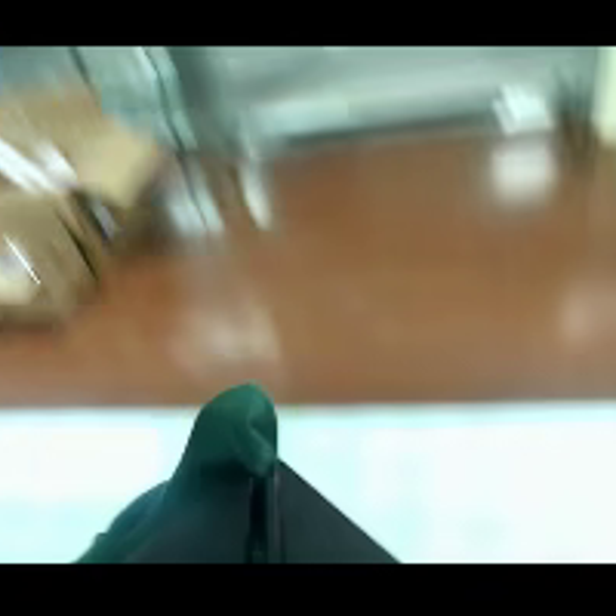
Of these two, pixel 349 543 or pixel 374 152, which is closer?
pixel 349 543

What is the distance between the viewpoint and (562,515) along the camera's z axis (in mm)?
699

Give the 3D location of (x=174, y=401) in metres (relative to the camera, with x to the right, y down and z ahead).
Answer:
(-0.170, 0.119, 0.883)

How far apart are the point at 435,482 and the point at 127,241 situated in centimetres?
67.0

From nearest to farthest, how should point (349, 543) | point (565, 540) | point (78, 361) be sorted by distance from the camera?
1. point (349, 543)
2. point (565, 540)
3. point (78, 361)

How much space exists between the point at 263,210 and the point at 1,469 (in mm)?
570

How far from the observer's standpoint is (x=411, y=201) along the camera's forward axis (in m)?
1.11

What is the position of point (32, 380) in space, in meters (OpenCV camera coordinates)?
(-0.383, 0.100, 0.953)

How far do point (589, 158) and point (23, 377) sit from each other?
900 millimetres

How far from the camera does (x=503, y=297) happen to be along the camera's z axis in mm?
929

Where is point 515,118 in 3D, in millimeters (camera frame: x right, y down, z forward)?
(348, -318, 1240)

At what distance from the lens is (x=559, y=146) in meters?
1.16

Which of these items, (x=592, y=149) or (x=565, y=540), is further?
(x=592, y=149)

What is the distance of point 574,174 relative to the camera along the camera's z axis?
110.1 centimetres

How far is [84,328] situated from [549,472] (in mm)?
656

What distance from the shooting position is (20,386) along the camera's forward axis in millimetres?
947

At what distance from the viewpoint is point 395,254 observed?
102.7cm

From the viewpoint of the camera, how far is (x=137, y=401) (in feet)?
2.93

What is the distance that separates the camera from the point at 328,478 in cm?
76.2

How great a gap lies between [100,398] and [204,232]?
35.8 cm

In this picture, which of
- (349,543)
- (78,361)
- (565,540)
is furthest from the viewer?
(78,361)

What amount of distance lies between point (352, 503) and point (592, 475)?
241mm

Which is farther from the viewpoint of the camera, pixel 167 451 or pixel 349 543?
pixel 167 451
